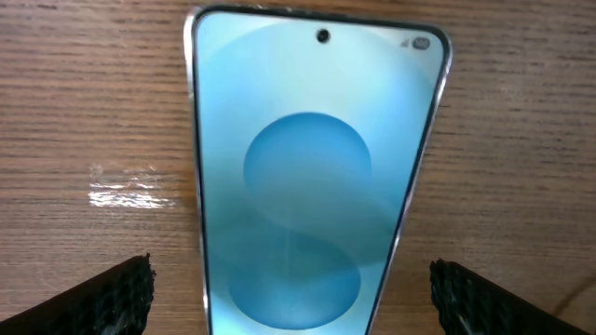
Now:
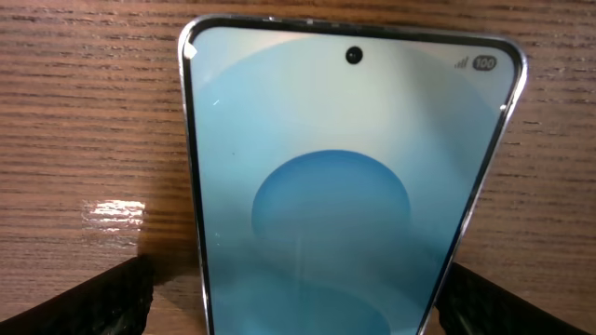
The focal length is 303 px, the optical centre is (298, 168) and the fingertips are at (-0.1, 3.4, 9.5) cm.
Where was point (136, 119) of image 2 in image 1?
[139, 90]
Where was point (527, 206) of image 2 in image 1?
[463, 160]
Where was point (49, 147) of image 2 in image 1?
[64, 116]
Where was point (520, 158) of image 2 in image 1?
[452, 118]
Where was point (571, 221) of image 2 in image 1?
[499, 173]
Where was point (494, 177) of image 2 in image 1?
[434, 135]
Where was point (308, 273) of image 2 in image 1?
[285, 222]
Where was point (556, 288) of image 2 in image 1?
[494, 234]
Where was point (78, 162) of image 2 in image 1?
[89, 128]
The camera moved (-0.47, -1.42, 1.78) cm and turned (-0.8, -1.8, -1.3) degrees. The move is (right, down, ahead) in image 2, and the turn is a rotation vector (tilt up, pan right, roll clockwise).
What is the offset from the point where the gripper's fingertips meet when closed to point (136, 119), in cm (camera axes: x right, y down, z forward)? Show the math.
In image 1: (139, 90)
Lens distortion: small
With the camera's turn undone = (139, 90) rotated by (0.8, 1.8, 1.3) degrees = (152, 83)
Disparity in y = 83 − 119 = -36 px
Pixels from centre = 83 − 168 = -85 px
Depth = (focal length × move down − pixels from centre × move ahead) / disparity = (303 × (-1.42) − (-85) × 1.78) / (-36) = (-430.26 − (-151.3)) / (-36) = -278.96 / (-36) = 7.7 cm
Right of the camera = (x − centre x) × depth / focal length = (136 − 298) × 7.7 / 303 = -4.1 cm
Down from the camera = (y − centre y) × depth / focal length = (119 − 168) × 7.7 / 303 = -1.2 cm
From the fingertips = (right, down, depth) − fingertips = (-4.1, -1.2, 7.7) − (-0.1, 3.4, 9.5) = (-4.0, -4.6, -1.8) cm
Is that point where the fingertips would close? no
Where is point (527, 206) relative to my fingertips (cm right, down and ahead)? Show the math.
In image 1: (463, 160)
Lens distortion: small
With the camera's turn undone = (463, 160) rotated by (0.8, 1.8, 1.3) degrees = (476, 160)
Disparity in x = 476 − 527 = -51 px
Pixels from centre = 476 − 298 = 178 px
Depth = (focal length × move right − pixels from centre × move ahead) / disparity = (303 × (-0.47) − 178 × 1.78) / (-51) = (-142.41 − 316.84) / (-51) = -459.25 / (-51) = 9.0 cm
Right of the camera = (x − centre x) × depth / focal length = (527 − 298) × 9.0 / 303 = 6.8 cm
Down from the camera = (y − centre y) × depth / focal length = (206 − 168) × 9.0 / 303 = 1.1 cm
From the fingertips = (right, down, depth) − fingertips = (6.8, 1.1, 9.0) − (-0.1, 3.4, 9.5) = (6.9, -2.3, -0.5) cm
Is that point where the fingertips would close? no
